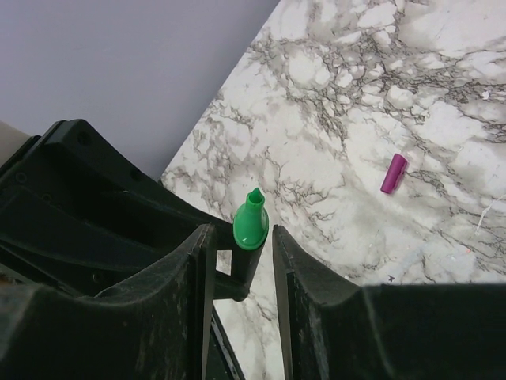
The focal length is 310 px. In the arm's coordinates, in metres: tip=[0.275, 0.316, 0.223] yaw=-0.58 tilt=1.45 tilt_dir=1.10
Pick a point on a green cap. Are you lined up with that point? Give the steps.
Green cap: at (251, 218)
Where the gripper would land if lowered vertically: (243, 232)
Error right in the picture ≈ 0.013 m
Error up in the picture ≈ 0.000 m
Picture right, in the arm's axes = (cos(yaw), sin(yaw)) = (cos(-0.58), sin(-0.58)) = (0.836, -0.548)
Picture up, in the arm's axes = (-sin(yaw), cos(yaw)) = (0.548, 0.836)
Move = error right · picture right + error up · picture up = 0.013 · (0.836, -0.548) + 0.000 · (0.548, 0.836) = (0.011, -0.007) m
Target = tip + move = (0.275, 0.316) + (0.011, -0.007) = (0.286, 0.309) m
Length of the move = √(0.011² + (-0.007)²) = 0.013 m
Lined up (within 0.02 m)? 0.013 < 0.02, so yes
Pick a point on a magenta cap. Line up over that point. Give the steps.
Magenta cap: at (399, 162)
Where the gripper would land if lowered vertically: (243, 232)
Error right in the picture ≈ 0.035 m
Error up in the picture ≈ 0.128 m
Picture right, in the arm's axes = (cos(yaw), sin(yaw)) = (cos(-0.58), sin(-0.58)) = (0.836, -0.548)
Picture up, in the arm's axes = (-sin(yaw), cos(yaw)) = (0.548, 0.836)
Move = error right · picture right + error up · picture up = 0.035 · (0.836, -0.548) + 0.128 · (0.548, 0.836) = (0.099, 0.088) m
Target = tip + move = (0.275, 0.316) + (0.099, 0.088) = (0.374, 0.404) m
Length of the move = √(0.099² + 0.088²) = 0.132 m
Lined up already (within 0.02 m)? 0.132 ≥ 0.02, so no
